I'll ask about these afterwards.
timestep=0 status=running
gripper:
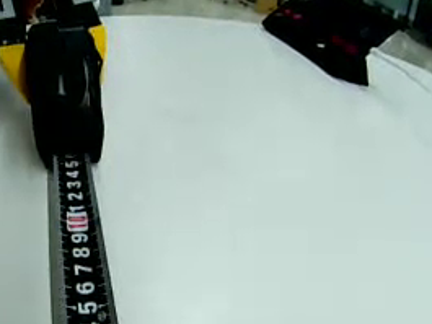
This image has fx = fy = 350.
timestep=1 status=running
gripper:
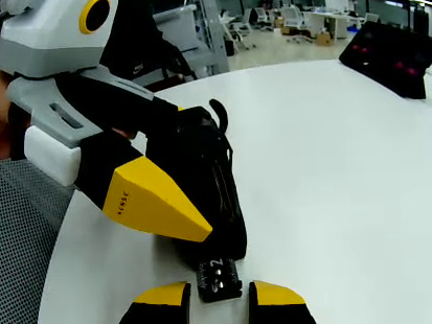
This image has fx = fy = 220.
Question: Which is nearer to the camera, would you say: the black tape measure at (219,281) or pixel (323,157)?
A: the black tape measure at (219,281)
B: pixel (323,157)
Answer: A: the black tape measure at (219,281)

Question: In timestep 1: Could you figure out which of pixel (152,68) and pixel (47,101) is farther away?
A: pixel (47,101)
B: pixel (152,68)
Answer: B: pixel (152,68)

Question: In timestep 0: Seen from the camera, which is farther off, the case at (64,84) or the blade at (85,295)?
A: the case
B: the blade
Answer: A: the case

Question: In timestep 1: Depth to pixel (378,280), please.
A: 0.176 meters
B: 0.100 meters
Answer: B: 0.100 meters

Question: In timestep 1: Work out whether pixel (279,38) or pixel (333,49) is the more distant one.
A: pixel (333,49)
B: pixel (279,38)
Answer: B: pixel (279,38)

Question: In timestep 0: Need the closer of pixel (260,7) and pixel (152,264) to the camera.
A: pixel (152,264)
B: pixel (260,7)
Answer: A: pixel (152,264)

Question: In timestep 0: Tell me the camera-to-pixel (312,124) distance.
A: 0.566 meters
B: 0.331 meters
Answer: B: 0.331 meters

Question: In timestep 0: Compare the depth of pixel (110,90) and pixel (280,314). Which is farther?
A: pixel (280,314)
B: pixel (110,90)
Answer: B: pixel (110,90)

